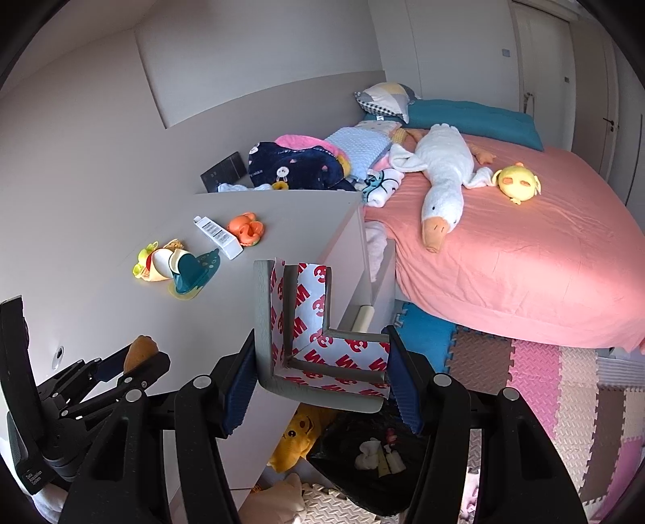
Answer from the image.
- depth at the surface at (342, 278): 0.408 m
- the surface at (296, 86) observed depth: 0.894 m
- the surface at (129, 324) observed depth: 0.302 m
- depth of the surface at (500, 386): 0.705 m
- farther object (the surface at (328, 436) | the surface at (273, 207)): the surface at (328, 436)
